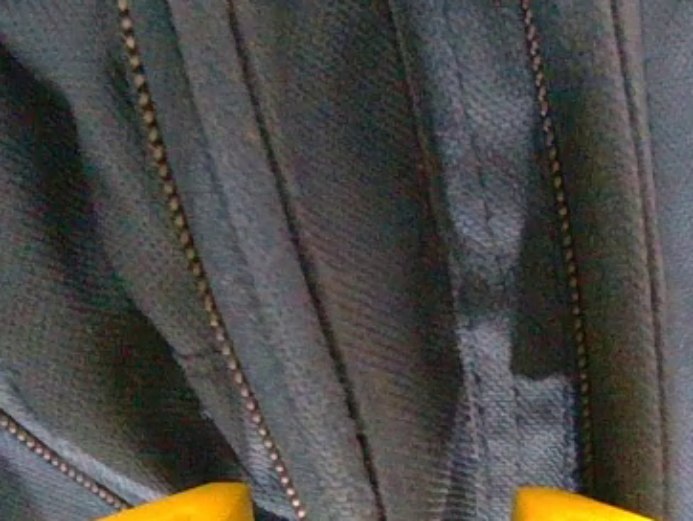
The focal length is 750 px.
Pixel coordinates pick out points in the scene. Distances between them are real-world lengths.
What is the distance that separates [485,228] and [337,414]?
27mm

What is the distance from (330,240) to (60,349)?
35 millimetres

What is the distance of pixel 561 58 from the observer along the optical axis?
0.256 feet

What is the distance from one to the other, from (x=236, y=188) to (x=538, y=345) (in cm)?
4.1

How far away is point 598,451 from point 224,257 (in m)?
0.05

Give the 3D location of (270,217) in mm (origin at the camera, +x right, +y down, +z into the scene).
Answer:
(-8, -4, 76)

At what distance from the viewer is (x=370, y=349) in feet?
0.27

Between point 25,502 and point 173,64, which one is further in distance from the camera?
point 25,502

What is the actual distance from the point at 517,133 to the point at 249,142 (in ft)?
0.10

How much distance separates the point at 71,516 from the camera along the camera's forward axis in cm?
10.1

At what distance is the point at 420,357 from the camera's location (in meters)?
0.09

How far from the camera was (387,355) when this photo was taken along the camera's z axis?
0.08 metres

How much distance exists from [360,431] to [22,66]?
2.11 inches

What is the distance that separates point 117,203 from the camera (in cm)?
8.3

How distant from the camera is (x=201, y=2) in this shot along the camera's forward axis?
7.0 centimetres

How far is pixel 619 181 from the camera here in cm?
8.0

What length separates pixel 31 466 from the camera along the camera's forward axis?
0.10 metres

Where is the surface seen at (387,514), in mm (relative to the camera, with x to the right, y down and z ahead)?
(5, 30, 86)

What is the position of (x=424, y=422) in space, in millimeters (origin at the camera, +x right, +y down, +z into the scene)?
(9, 19, 86)
